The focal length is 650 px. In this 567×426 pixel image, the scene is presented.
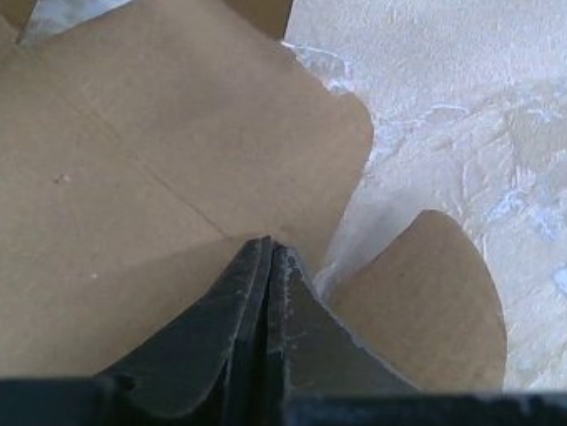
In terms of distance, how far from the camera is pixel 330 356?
0.283 feet

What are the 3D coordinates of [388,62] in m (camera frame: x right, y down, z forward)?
(0.029, -0.042, 0.177)

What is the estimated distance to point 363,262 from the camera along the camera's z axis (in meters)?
0.16

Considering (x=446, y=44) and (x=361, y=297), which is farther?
(x=446, y=44)

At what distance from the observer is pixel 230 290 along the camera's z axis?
0.11m

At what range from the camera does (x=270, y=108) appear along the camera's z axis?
0.534 ft

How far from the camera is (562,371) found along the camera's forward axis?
176 mm

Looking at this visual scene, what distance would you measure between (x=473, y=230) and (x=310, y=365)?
0.10 metres

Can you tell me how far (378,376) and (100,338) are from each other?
0.262 ft

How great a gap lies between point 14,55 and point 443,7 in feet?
0.39

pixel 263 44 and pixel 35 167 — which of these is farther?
pixel 263 44

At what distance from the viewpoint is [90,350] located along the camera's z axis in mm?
140

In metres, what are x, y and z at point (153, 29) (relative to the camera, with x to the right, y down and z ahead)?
(-0.032, -0.045, 0.157)

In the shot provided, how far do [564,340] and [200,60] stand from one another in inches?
4.86

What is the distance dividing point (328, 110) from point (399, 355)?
64 millimetres

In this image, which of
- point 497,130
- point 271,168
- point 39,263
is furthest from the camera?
point 497,130

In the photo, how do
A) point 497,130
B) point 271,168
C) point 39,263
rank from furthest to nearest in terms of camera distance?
point 497,130 → point 271,168 → point 39,263

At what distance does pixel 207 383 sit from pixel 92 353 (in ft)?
0.23

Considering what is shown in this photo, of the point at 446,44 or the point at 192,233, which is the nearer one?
the point at 192,233

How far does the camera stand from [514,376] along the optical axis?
0.17 metres

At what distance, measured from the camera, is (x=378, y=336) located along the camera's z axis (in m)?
0.15

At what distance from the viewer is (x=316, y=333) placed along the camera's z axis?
9.5 centimetres

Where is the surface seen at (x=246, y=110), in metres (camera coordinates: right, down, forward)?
(-0.009, -0.025, 0.160)
